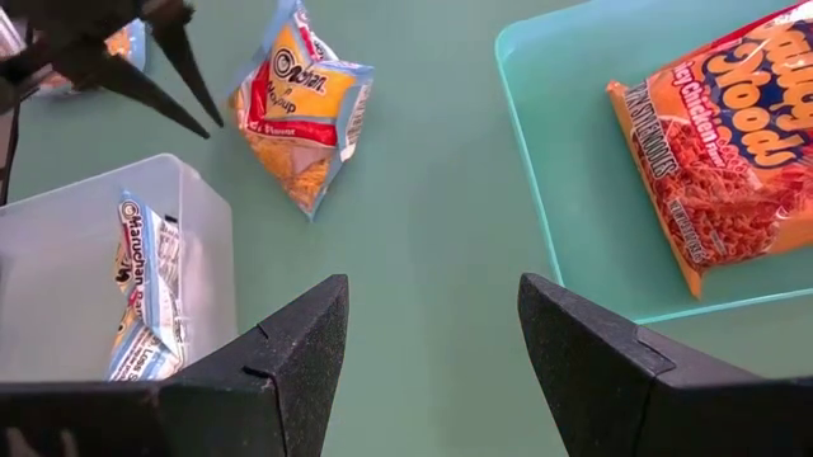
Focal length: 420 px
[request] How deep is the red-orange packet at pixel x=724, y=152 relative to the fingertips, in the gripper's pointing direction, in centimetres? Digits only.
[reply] 12.6
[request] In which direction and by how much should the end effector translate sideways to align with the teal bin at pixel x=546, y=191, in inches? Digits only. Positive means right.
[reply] 3.4
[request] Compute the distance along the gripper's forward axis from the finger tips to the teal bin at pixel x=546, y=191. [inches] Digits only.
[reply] 7.0
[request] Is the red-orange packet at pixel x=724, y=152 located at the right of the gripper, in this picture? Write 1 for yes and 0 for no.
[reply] 1
